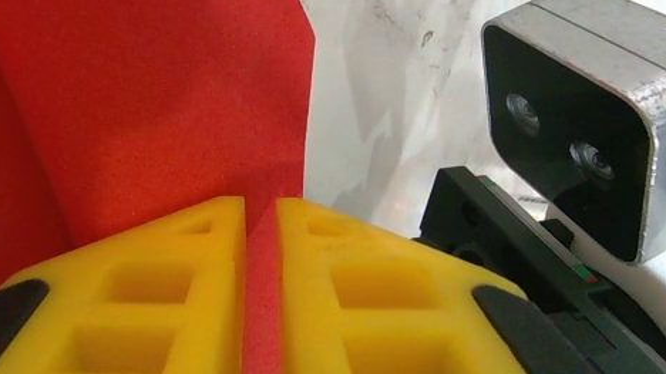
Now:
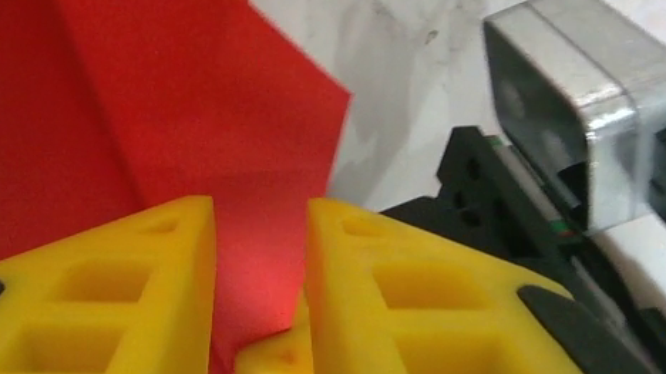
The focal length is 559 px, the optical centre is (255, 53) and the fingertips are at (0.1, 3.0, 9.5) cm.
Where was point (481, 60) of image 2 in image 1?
[478, 69]
